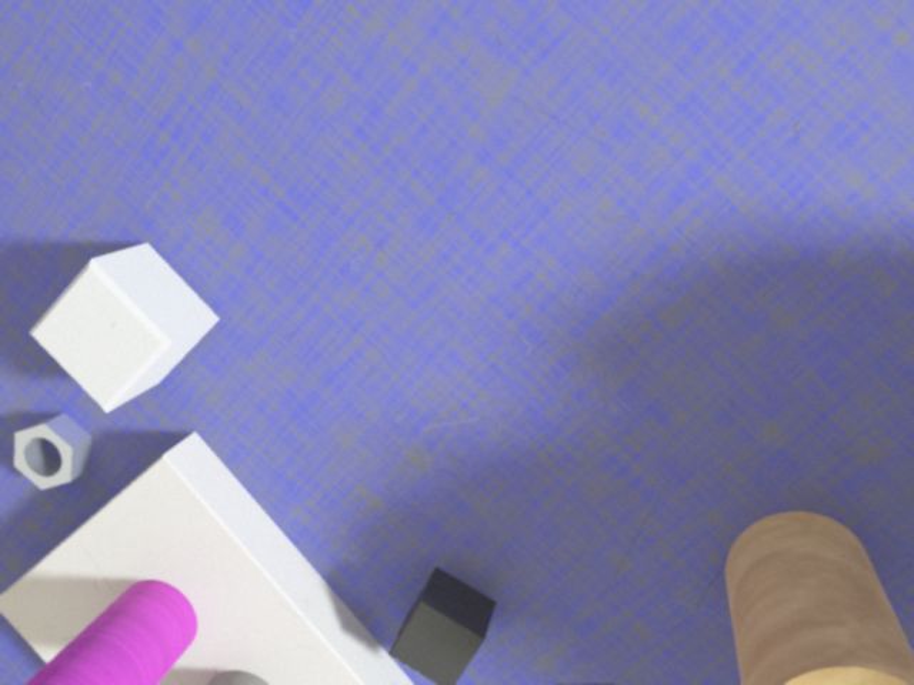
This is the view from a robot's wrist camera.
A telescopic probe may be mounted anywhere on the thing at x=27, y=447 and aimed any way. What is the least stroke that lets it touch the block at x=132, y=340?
~2.7 cm
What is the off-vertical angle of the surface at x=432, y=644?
~90°
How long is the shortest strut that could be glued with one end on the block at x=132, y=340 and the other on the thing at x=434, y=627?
~8.0 cm
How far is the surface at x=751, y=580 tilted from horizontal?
~90°
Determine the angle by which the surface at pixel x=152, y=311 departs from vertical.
~1°
